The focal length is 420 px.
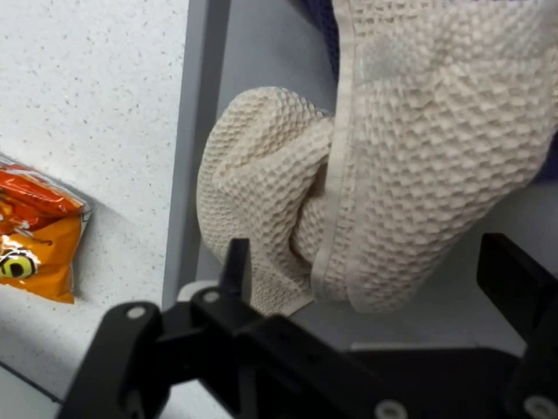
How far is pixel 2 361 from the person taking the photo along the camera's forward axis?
1.378 feet

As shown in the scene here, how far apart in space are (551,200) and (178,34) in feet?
0.839

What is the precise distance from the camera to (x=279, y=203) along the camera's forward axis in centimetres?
18.9

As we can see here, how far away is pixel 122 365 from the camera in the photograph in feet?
0.289

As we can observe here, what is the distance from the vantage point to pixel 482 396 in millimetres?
78

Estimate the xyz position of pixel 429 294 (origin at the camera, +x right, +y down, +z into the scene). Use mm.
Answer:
(107, 60, 299)

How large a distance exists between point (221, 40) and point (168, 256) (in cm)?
15.7

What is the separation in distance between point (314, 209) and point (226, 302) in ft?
0.287

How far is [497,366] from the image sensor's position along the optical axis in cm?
8.5

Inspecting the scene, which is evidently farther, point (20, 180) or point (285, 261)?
point (20, 180)

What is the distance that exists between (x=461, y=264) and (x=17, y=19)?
0.343 metres

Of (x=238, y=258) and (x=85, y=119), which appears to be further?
(x=85, y=119)

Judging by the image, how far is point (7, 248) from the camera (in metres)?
0.309

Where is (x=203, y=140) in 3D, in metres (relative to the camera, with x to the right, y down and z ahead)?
(-0.050, -0.046, 0.284)

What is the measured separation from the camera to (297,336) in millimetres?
89

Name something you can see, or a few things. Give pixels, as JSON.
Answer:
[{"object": "cream cloth", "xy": [433, 134]}]

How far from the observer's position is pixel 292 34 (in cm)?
25.4

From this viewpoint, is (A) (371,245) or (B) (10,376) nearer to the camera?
(A) (371,245)
